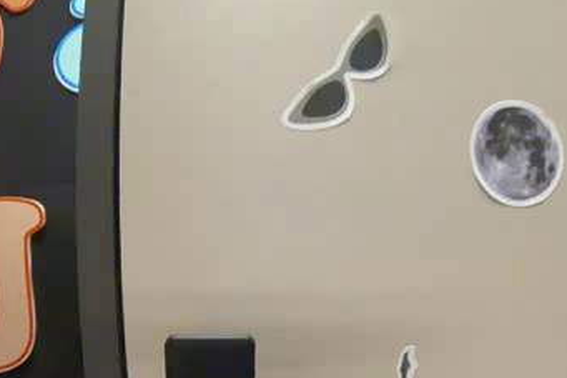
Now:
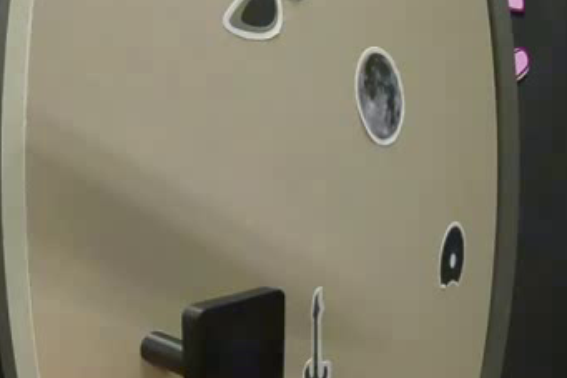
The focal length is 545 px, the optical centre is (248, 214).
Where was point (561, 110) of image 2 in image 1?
out of view
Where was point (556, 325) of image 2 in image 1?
out of view
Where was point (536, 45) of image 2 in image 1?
out of view
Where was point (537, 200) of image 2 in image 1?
out of view
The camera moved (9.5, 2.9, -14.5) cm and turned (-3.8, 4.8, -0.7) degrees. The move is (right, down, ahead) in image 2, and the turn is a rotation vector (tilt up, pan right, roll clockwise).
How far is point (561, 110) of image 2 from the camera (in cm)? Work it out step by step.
Match in image 1: out of view, so can't triangulate
Estimated depth ≈ 92.9 cm
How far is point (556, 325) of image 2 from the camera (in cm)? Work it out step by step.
Match in image 1: out of view, so can't triangulate
Estimated depth ≈ 93.1 cm
